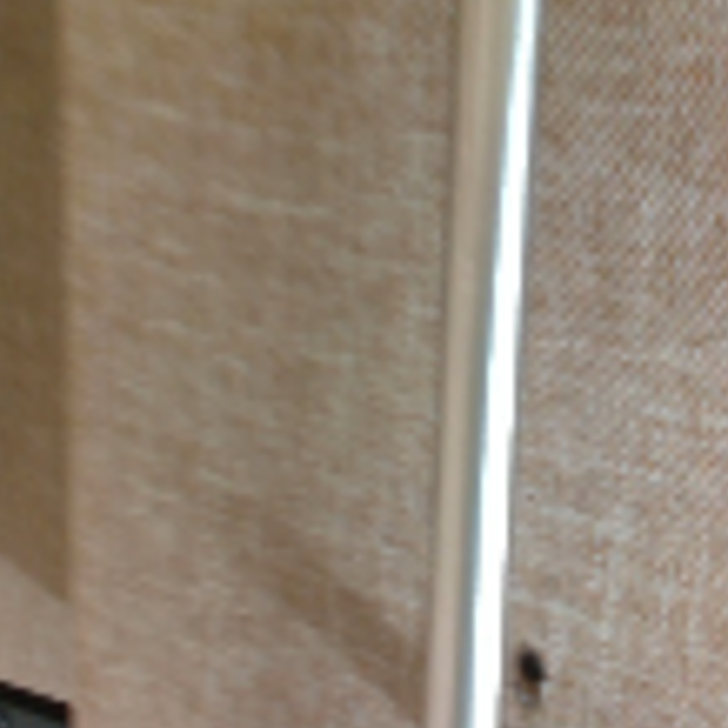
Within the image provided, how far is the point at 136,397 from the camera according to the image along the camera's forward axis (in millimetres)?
179

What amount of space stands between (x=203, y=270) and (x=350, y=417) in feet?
0.127

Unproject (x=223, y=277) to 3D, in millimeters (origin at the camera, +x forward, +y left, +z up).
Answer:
(167, 29, 13)

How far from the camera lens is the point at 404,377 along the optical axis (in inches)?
6.11

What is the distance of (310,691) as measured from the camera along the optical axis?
0.563 feet

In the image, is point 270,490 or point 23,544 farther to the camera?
point 23,544

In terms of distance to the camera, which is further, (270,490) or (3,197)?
(3,197)

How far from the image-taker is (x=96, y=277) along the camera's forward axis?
18.0 cm

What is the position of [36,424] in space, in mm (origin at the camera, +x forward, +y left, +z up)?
(398, 159, -22)

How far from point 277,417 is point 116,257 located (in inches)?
1.77

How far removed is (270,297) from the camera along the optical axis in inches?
6.46

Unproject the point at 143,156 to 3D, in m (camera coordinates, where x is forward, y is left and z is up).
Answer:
(0.172, 0.046, 0.032)

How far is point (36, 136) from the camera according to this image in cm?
38.0

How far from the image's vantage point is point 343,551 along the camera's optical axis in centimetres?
16.4

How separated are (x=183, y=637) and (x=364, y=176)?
0.087m

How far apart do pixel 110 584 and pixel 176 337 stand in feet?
0.159

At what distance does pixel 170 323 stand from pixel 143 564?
0.138 ft

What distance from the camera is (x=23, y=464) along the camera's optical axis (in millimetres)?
403

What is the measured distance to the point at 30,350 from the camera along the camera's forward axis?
395 millimetres

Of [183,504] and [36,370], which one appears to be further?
[36,370]
